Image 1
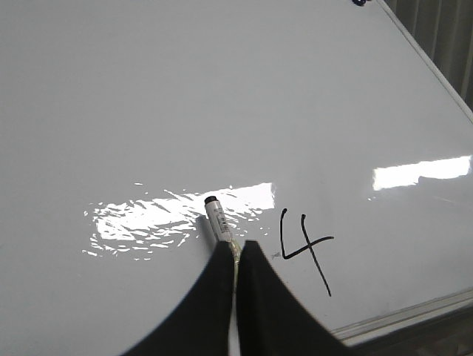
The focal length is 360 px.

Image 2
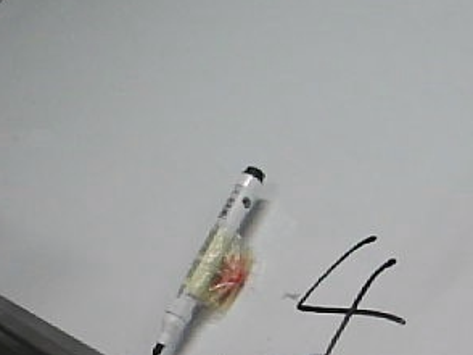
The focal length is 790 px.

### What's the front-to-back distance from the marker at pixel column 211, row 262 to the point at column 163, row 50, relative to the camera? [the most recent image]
22.3cm.

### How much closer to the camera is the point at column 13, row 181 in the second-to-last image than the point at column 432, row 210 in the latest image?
9.0cm.

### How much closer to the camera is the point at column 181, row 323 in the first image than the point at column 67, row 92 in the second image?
67.5cm.

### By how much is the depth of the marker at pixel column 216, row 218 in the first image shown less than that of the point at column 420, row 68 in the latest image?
14.5cm.

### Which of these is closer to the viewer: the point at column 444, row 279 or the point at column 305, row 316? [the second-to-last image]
The point at column 305, row 316.

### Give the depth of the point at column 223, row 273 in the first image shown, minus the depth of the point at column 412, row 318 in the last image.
-29.9cm.

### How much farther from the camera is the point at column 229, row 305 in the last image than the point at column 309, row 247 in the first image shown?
7.5cm.

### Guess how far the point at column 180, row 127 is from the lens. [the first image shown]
42.3cm.

